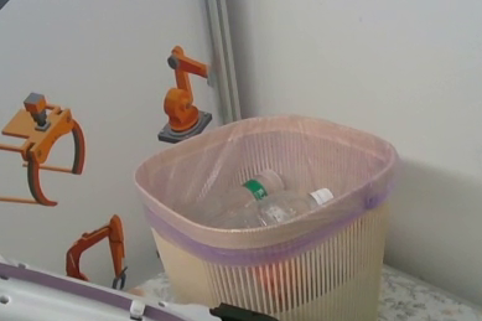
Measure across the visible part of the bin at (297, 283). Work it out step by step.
True span ~ 25.5 cm
Opposite edges: (146, 213), (385, 247)
Span in the image = sqrt((385 - 146)**2 + (247 - 213)**2) = 241 px
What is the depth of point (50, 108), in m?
0.770
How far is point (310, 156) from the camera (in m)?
0.630
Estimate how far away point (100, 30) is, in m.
0.781
